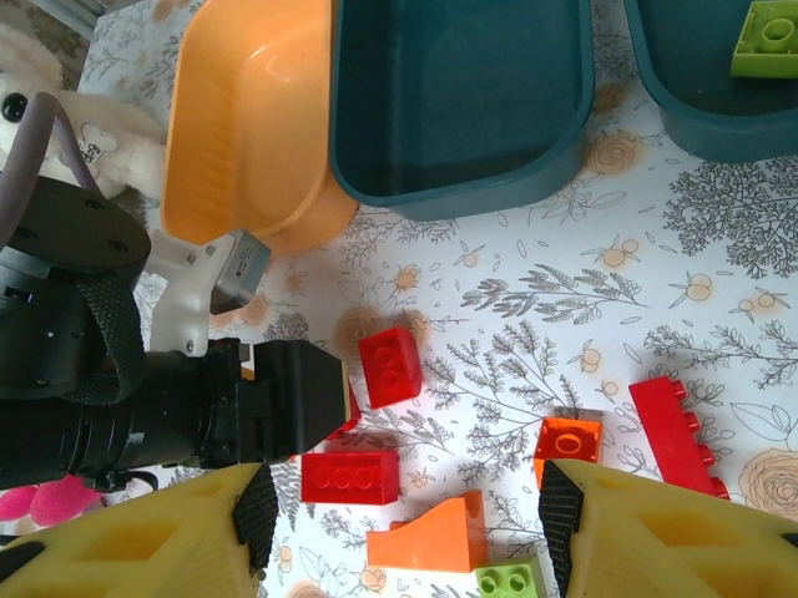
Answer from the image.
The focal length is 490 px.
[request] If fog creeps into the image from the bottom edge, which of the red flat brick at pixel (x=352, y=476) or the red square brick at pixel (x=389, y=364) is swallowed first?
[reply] The red flat brick.
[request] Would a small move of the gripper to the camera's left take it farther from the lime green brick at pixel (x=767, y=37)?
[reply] Yes.
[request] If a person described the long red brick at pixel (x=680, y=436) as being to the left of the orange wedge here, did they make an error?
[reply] Yes.
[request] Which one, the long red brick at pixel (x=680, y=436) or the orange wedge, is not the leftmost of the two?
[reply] The long red brick.
